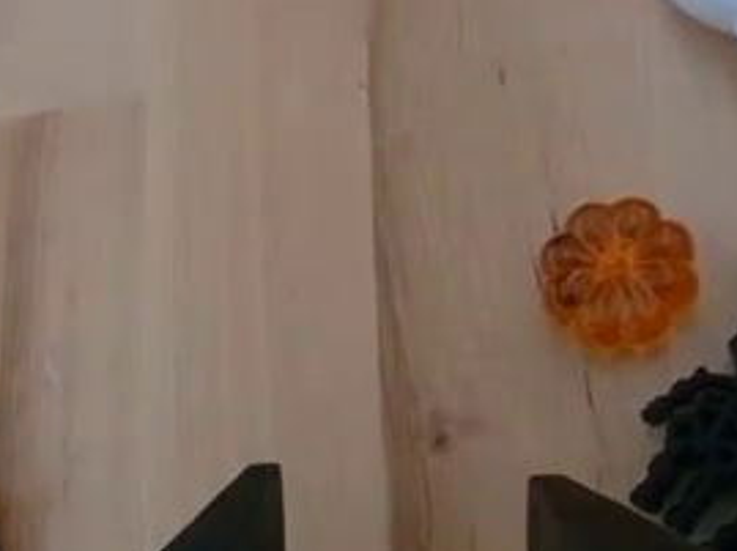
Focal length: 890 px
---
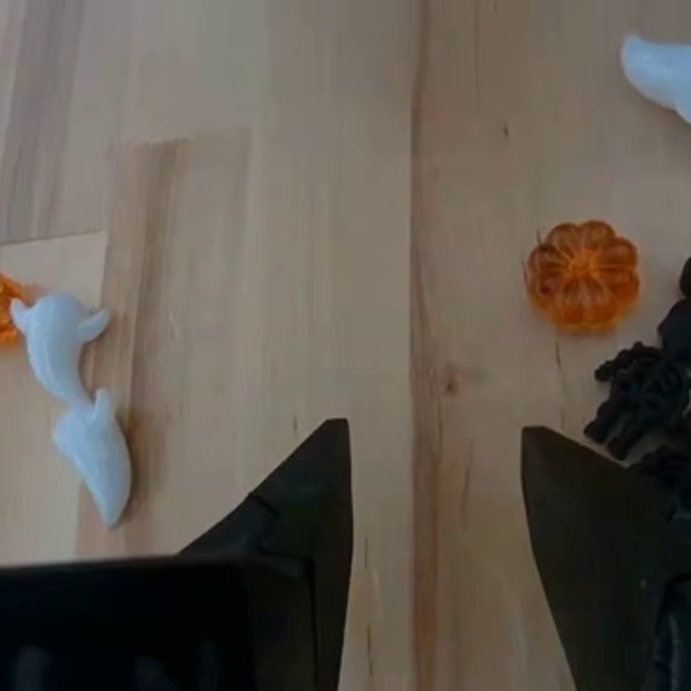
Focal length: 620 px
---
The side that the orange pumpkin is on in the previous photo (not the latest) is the right.
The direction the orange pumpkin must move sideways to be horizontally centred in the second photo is left.
